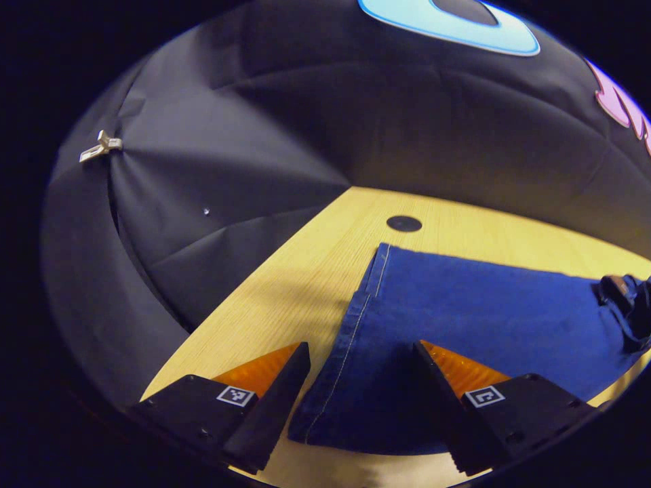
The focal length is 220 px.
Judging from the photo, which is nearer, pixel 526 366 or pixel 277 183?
pixel 526 366

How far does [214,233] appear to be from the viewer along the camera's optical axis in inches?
16.44

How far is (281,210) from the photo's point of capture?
1.450 feet

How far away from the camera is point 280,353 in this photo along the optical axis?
12.3 cm

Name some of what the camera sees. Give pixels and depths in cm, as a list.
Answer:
- jeans (472,318): 15.4 cm

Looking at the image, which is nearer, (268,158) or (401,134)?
(401,134)

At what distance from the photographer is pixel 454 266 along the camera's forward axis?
21.5 cm

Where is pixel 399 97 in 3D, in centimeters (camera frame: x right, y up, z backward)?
(9.2, 24.1, -23.1)

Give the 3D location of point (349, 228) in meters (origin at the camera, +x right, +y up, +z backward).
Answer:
(0.034, 0.025, -0.303)

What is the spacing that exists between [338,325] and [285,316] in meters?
0.050

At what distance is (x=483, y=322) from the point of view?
0.147 metres

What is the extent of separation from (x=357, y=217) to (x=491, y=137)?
0.259 meters

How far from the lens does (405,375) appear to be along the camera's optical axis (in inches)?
4.83

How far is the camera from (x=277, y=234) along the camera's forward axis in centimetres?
46.4

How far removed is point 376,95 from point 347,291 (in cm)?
30.6

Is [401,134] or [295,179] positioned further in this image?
[295,179]

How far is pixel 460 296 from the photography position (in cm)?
17.9

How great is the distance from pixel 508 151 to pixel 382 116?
0.676 feet
